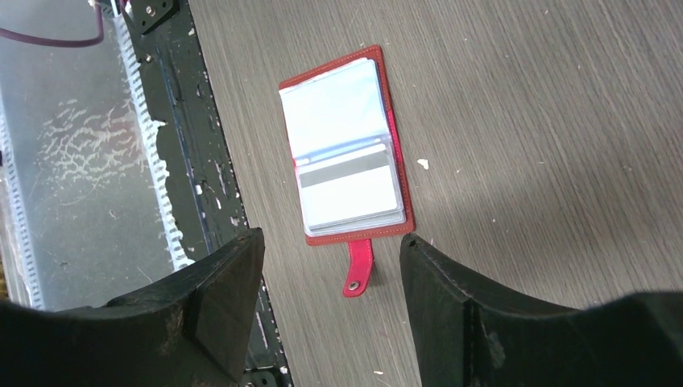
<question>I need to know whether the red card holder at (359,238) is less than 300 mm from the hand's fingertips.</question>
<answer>Yes</answer>
